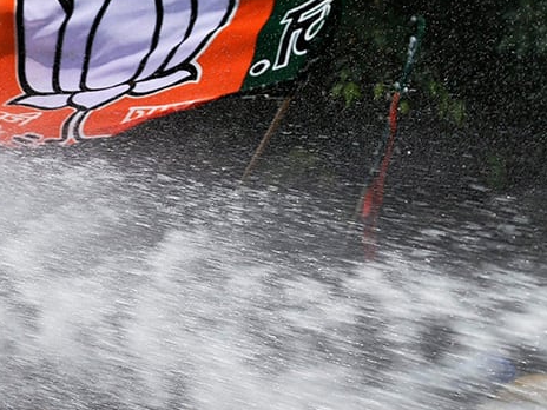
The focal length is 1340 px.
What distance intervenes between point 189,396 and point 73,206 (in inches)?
86.5

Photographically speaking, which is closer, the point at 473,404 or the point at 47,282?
the point at 473,404

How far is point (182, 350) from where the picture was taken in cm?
535

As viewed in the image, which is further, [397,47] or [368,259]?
[397,47]

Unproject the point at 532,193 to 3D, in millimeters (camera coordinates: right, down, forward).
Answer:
(1637, -69, 8663)

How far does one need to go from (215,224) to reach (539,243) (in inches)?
93.1

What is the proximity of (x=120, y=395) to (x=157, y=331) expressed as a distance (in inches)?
18.7

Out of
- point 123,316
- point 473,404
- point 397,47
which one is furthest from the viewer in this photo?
point 397,47

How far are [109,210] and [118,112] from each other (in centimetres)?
112

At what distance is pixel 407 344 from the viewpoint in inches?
204

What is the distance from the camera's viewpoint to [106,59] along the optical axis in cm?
596

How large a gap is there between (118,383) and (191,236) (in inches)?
54.3

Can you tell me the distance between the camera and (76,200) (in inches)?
275

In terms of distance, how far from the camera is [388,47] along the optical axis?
8367 mm

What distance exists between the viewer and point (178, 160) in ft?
26.9

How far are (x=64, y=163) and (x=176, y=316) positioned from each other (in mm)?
1976

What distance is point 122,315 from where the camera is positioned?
5.85 meters

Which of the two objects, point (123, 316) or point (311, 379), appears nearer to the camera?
point (311, 379)

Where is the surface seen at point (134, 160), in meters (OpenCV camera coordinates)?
(-0.85, -0.27, 8.24)

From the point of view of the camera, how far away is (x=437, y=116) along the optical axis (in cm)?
853

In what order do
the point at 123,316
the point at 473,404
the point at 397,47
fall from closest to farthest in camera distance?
the point at 473,404, the point at 123,316, the point at 397,47

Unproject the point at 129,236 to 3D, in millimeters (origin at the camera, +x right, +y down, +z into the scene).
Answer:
(-696, 150, 6454)

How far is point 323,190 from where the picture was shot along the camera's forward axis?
8117 millimetres
